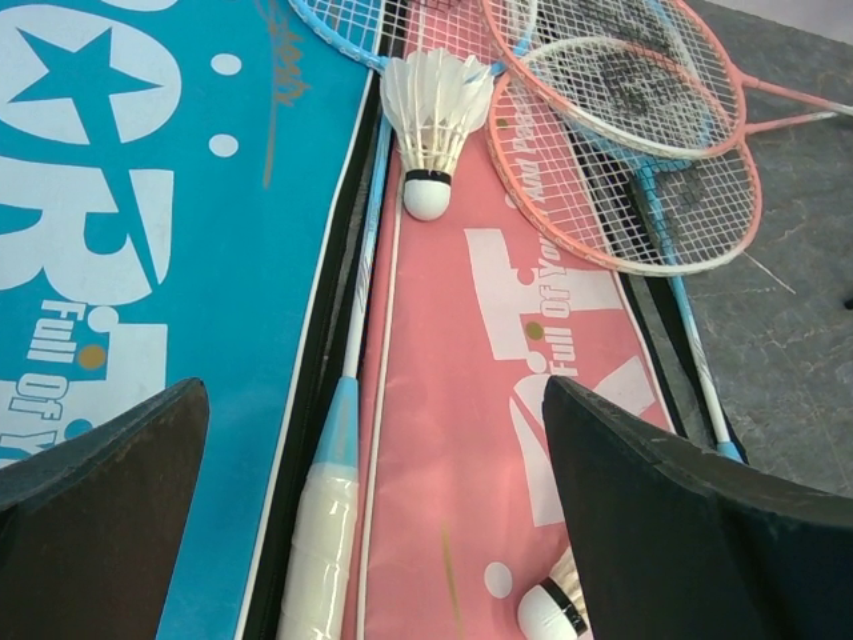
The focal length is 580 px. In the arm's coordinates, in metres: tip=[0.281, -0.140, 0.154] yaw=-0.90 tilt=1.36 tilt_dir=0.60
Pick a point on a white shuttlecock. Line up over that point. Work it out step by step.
White shuttlecock: at (435, 83)
Where the gripper would land: (296, 483)
Offset right in the picture ≈ 0.052 m
Offset up in the picture ≈ 0.202 m
Picture right, in the arm's axes = (cos(yaw), sin(yaw)) = (cos(-0.90), sin(-0.90)) = (0.622, -0.783)
Picture up, in the arm's axes = (-sin(yaw), cos(yaw)) = (0.783, 0.622)
Move = offset right * picture right + offset up * picture up = 0.052 * (0.622, -0.783) + 0.202 * (0.783, 0.622) = (0.191, 0.085) m
New position = tip + move = (0.281, -0.140) + (0.191, 0.085) = (0.472, -0.055) m
Length of the move = sqrt(0.191^2 + 0.085^2) = 0.209 m
Lined up already (within 0.02 m)? 0.209 >= 0.02, so no
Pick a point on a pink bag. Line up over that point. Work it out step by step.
Pink bag: at (497, 314)
Where the gripper would land: (296, 483)
Offset right in the picture ≈ 0.109 m
Offset up in the picture ≈ 0.100 m
Picture right, in the arm's axes = (cos(yaw), sin(yaw)) = (cos(-0.90), sin(-0.90)) = (0.622, -0.783)
Picture up, in the arm's axes = (-sin(yaw), cos(yaw)) = (0.783, 0.622)
Move = offset right * picture right + offset up * picture up = 0.109 * (0.622, -0.783) + 0.100 * (0.783, 0.622) = (0.146, -0.023) m
New position = tip + move = (0.281, -0.140) + (0.146, -0.023) = (0.427, -0.163) m
Length of the move = sqrt(0.146^2 + (-0.023)^2) = 0.148 m
Lined up already (within 0.02 m)? 0.148 >= 0.02, so no
